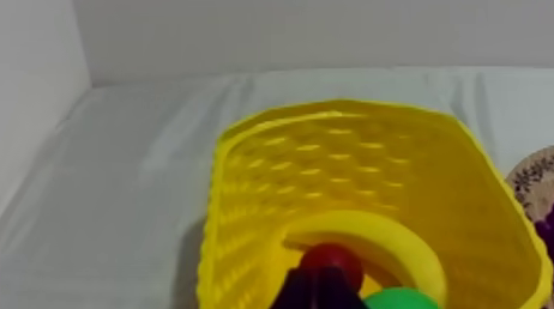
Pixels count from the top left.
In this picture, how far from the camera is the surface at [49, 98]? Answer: The depth is 60.7 centimetres.
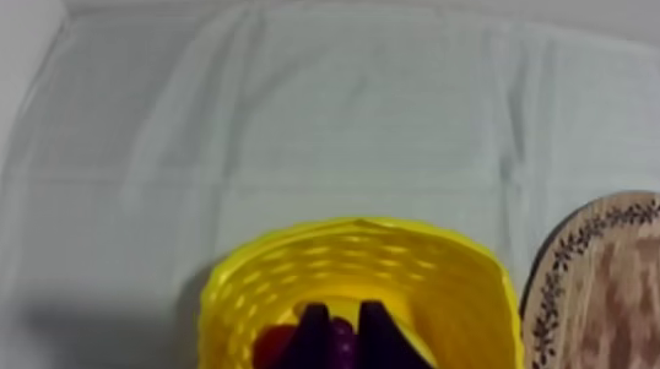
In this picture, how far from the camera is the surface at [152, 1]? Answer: The depth is 52.1 centimetres.
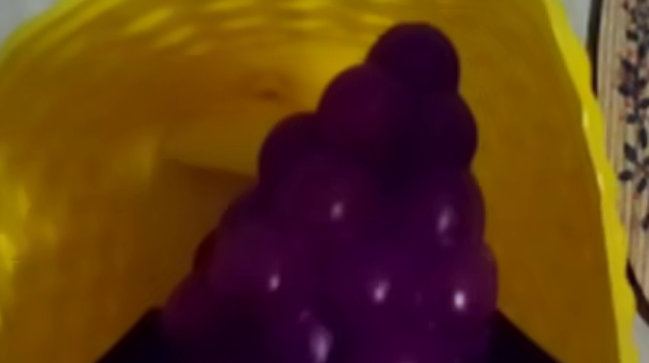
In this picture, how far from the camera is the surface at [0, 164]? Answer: The depth is 18.2 centimetres.
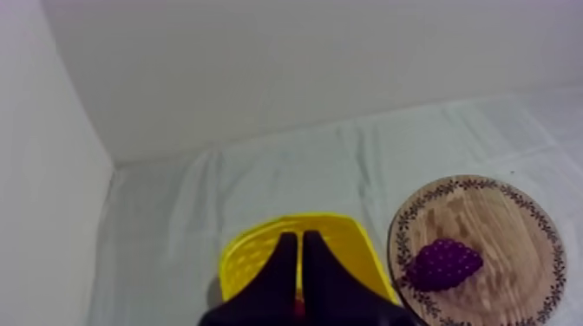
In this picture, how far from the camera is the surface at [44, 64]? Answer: The depth is 47.7 centimetres.
